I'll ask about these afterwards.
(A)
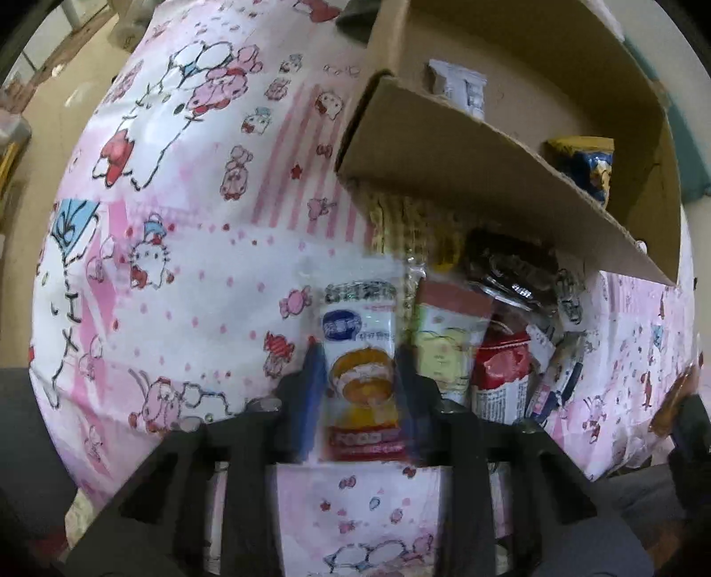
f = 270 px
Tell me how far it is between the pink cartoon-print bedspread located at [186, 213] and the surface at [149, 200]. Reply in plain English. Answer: roughly 26 millimeters
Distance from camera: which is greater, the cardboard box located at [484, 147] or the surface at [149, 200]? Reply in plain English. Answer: The surface at [149, 200] is further away.
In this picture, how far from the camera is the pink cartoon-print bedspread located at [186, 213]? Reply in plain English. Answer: Somewhere near 114 millimeters.
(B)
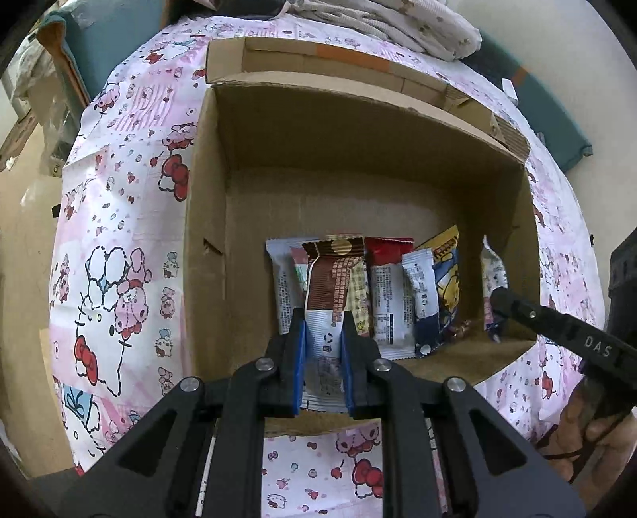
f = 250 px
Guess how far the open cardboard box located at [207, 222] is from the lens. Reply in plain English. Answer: Close to 124 millimeters.
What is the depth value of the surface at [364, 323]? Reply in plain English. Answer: Approximately 185 millimeters.
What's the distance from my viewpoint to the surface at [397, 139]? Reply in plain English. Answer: I'd estimate 162 millimeters.
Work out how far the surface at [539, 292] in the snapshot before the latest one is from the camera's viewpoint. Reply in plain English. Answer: 152 millimeters.
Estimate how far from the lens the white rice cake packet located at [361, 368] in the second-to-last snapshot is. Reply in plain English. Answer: Maybe 108 millimeters.
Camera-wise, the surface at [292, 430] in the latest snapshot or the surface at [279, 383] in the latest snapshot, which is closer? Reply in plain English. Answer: The surface at [279, 383] in the latest snapshot is closest.
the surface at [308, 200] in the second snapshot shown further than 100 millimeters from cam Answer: yes
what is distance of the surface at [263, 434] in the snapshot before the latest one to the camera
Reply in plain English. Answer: Its depth is about 64 millimeters.
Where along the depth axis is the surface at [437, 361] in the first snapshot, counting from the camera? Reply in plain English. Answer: Looks like 118 millimeters.
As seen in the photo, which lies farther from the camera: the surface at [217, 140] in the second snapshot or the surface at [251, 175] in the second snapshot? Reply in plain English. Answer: It's the surface at [251, 175] in the second snapshot.
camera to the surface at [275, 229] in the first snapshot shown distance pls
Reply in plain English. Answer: Approximately 127 millimeters.
